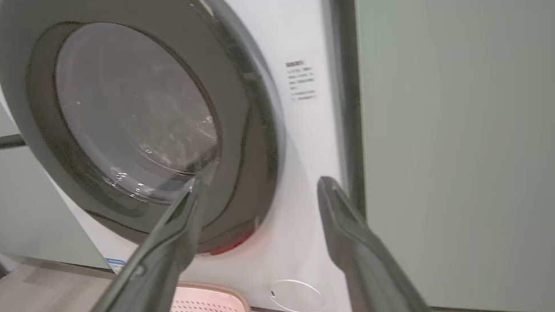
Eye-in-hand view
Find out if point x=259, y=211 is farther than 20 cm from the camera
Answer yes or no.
yes
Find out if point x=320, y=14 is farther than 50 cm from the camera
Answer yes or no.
no
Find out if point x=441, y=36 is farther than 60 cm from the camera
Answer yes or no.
no
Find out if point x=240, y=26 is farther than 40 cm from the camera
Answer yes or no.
no
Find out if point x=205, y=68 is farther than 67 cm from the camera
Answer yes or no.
no
